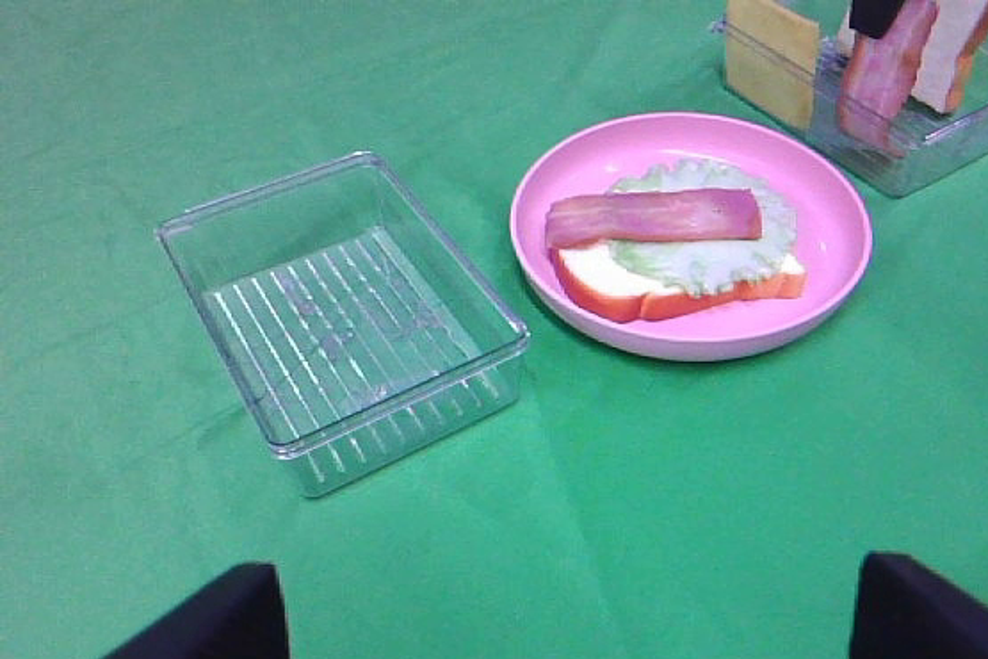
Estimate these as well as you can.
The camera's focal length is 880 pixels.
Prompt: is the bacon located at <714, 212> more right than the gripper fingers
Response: Yes.

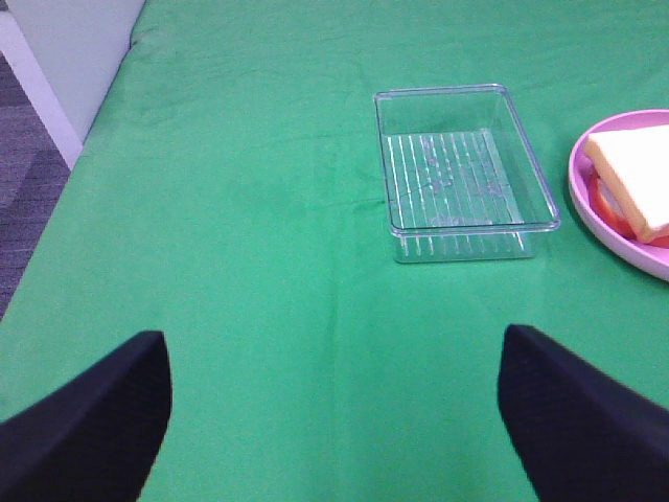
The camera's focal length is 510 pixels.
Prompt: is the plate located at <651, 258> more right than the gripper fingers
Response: Yes.

